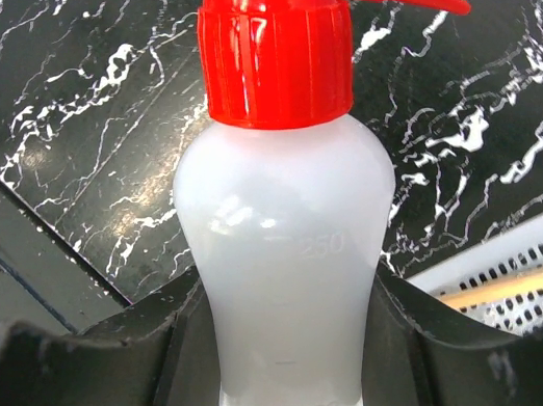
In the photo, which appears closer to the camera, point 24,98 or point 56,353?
point 56,353

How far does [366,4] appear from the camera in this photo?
366mm

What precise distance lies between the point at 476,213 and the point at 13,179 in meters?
0.47

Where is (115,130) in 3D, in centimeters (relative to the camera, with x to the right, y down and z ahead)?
(-15.8, -7.4, 42.2)

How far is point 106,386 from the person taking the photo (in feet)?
0.27

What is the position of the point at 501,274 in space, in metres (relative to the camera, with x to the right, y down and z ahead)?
(0.205, 0.064, 0.350)

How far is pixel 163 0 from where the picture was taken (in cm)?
40.3

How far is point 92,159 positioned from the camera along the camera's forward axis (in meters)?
0.43

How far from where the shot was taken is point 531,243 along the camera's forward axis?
0.34 meters

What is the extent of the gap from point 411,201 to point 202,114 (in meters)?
0.22

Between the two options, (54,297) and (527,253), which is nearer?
(527,253)

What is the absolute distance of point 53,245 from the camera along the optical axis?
1.453ft

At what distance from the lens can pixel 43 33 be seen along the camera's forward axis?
16.98 inches

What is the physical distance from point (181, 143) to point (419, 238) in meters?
0.25

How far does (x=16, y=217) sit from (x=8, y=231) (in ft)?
0.06

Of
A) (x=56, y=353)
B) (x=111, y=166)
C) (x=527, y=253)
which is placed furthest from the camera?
(x=111, y=166)

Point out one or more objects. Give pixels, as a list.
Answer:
- bottle [281, 225]

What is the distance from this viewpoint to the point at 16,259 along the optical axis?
451mm
